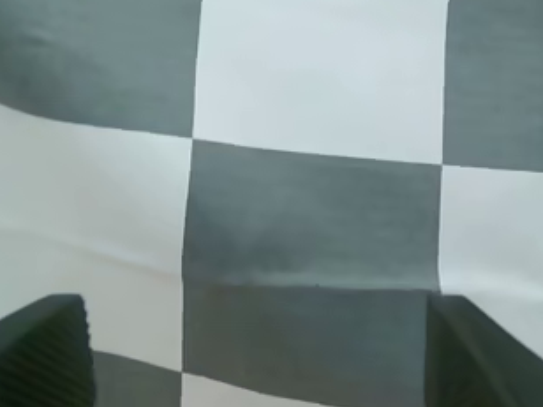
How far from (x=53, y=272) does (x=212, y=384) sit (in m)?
0.119

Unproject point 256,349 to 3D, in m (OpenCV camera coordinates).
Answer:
(-0.008, 0.089, 0.432)

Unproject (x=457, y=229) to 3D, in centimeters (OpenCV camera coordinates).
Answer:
(11.7, 1.6, 42.6)

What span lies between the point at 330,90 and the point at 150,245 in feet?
0.468

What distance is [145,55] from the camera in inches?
16.07

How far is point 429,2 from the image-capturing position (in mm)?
419

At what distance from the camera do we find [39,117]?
1.345ft

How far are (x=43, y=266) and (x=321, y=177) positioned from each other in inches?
6.86

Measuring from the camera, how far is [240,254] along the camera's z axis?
1.374 ft

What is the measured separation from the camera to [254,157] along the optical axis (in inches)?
16.34

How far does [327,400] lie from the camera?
0.439 m

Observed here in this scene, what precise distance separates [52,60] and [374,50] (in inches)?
7.58

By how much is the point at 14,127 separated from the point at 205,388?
0.196 metres

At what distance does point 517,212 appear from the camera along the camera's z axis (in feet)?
1.404

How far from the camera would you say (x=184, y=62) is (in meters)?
0.410

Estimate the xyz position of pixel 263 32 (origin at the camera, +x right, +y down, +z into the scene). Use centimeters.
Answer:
(-0.5, -10.4, 41.2)

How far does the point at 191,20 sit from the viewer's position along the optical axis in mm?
409

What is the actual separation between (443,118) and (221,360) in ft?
0.669
